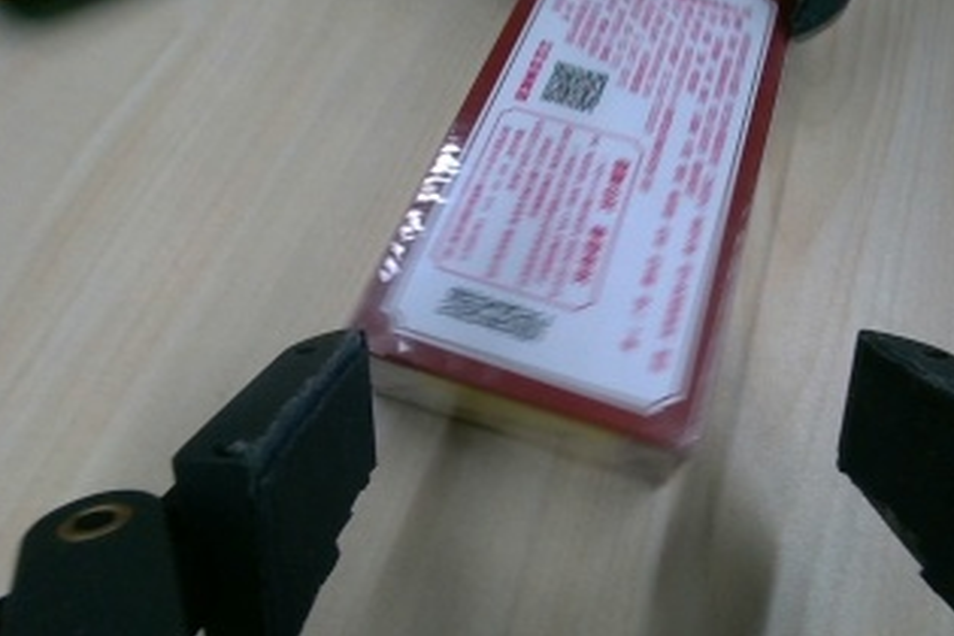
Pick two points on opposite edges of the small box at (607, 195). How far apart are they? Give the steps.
Real size: about 5.8 cm
Edges: (437, 157), (742, 226)
Size in the image = sqrt((742 - 437)^2 + (226 - 157)^2) = 313 px
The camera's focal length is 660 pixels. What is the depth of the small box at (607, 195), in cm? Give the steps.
Distance from the camera = focal length * real size / size in the image = 660 * 5.8 / 313 = 12.2 cm
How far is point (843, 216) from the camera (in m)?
0.150
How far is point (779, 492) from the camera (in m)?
0.121
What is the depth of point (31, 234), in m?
0.138
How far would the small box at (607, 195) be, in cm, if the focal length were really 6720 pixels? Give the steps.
Distance from the camera = focal length * real size / size in the image = 6720 * 5.8 / 313 = 124.5 cm
